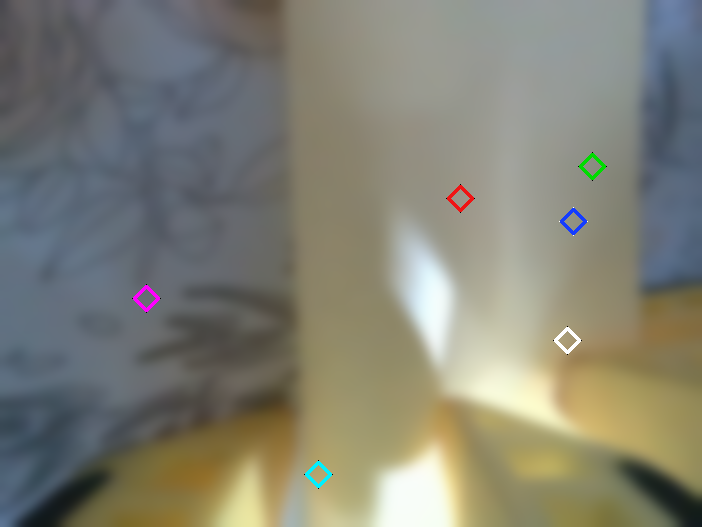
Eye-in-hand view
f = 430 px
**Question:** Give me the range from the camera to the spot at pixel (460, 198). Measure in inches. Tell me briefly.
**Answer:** The depth is 3.4 inches.

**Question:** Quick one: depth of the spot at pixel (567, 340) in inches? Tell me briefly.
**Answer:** It's 4.4 inches away.

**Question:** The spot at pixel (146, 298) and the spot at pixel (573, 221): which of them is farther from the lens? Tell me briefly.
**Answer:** Farther: the spot at pixel (573, 221)

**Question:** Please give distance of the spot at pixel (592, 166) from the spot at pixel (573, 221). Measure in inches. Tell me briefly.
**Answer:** About 0.6 inches, straight-line.

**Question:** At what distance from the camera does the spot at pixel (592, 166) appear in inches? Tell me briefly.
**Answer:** Close to 4.1 inches.

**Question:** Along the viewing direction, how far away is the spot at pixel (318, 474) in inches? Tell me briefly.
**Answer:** Depth: 3.8 inches.

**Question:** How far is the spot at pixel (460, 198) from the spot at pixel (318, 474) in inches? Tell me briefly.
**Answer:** Around 2.7 inches, point to point.

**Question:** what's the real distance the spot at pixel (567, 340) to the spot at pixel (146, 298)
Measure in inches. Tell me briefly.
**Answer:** Somewhere around 3.9 inches.

